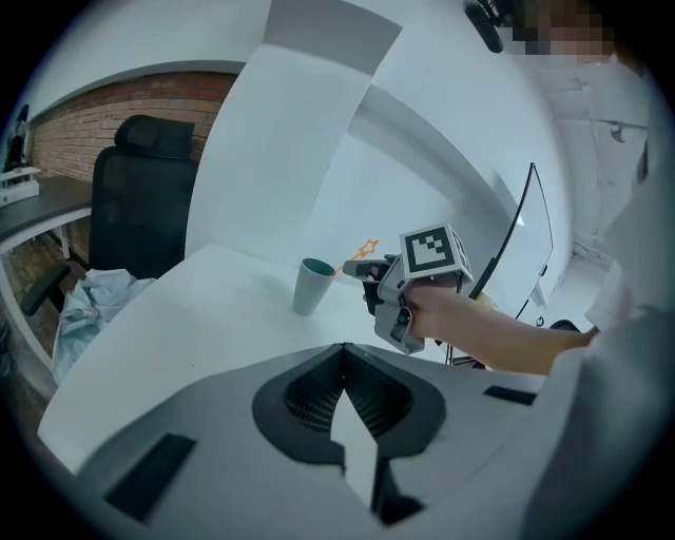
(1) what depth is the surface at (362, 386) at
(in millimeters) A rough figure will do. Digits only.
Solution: 80
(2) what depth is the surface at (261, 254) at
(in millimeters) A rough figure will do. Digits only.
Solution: 510
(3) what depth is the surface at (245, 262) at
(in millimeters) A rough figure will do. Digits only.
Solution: 450
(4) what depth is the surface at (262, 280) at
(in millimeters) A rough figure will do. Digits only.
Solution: 410
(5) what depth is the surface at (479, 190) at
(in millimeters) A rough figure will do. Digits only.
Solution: 670
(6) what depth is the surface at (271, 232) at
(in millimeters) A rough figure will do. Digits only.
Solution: 488
